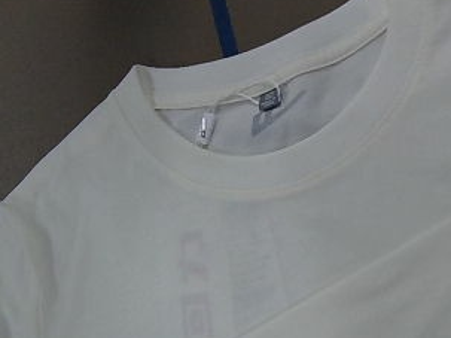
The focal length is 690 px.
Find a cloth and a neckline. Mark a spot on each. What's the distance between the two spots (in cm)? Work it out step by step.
Cloth: at (441, 300), depth ~ 34.4 cm
Neckline: at (389, 6), depth ~ 37.9 cm
Gap across the image ~ 15.7 cm
Depth gap = 37.9 - 34.4 = 3.5 cm
Distance = sqrt(gap across the image**2 + depth gap**2) = sqrt(15.7**2 + 3.5**2) = 16.1 cm
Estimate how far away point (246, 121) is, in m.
0.40
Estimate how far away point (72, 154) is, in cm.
44.7
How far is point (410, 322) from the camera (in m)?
0.35
